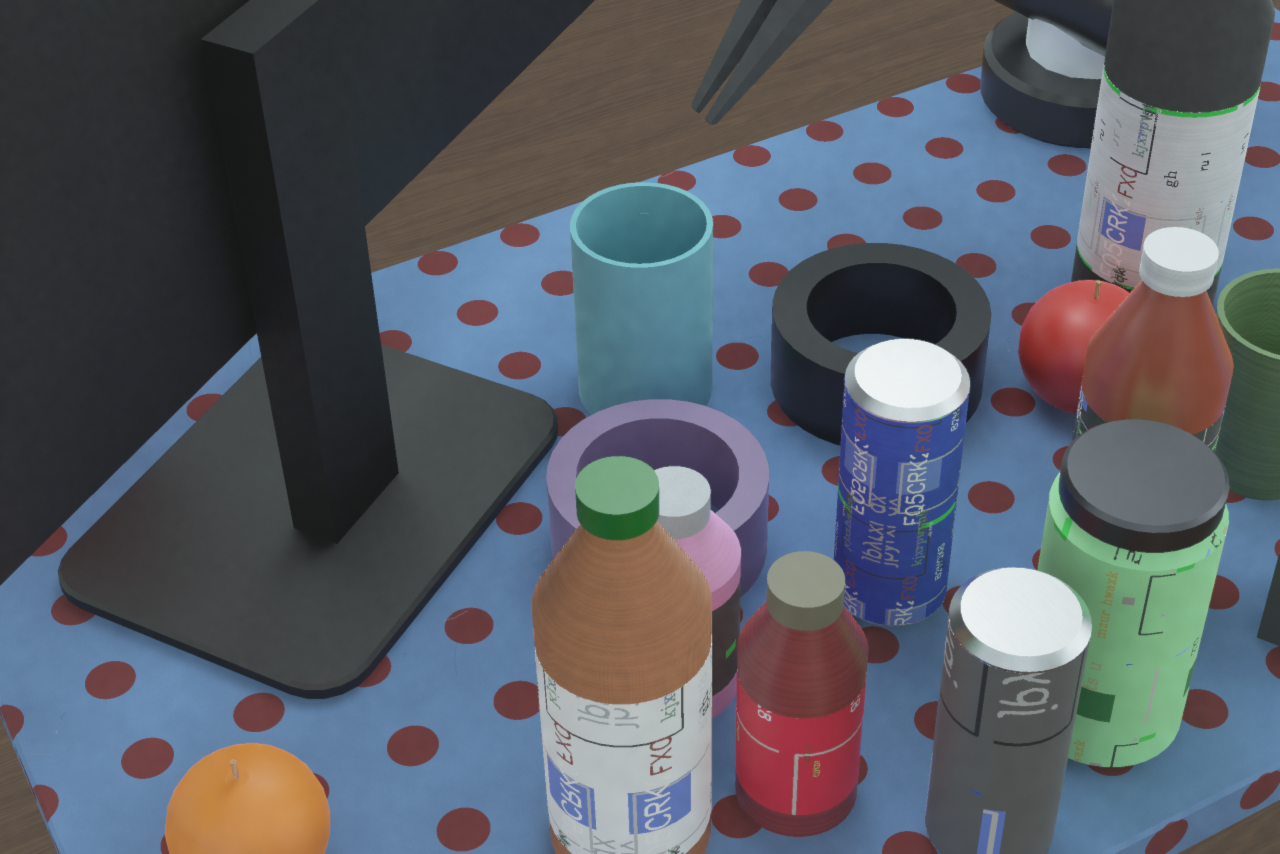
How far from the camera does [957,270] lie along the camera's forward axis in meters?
1.058

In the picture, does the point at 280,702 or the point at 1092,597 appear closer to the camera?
the point at 1092,597

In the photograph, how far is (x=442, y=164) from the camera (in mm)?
2559

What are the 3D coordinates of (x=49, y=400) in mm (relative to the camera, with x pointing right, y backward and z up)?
(-227, -785, 10)

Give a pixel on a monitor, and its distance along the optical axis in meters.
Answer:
(210, 245), 0.851 meters

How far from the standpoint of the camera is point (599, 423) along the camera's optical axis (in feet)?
3.200

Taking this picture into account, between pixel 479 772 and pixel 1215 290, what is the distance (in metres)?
0.476

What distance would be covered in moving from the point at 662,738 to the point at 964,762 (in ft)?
0.393

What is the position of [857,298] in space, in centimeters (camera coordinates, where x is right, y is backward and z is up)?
(11.5, -107.9, 6.8)

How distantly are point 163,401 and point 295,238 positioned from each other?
0.088 meters

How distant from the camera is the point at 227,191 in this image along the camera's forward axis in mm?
851

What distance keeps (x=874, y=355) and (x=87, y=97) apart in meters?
0.341

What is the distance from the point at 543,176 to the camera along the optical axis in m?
2.535

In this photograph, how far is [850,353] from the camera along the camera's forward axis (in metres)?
1.010

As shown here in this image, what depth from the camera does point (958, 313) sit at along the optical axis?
3.385 feet

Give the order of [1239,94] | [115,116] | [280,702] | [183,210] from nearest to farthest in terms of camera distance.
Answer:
1. [115,116]
2. [183,210]
3. [280,702]
4. [1239,94]

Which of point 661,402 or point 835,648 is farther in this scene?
point 661,402

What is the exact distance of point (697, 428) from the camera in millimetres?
975
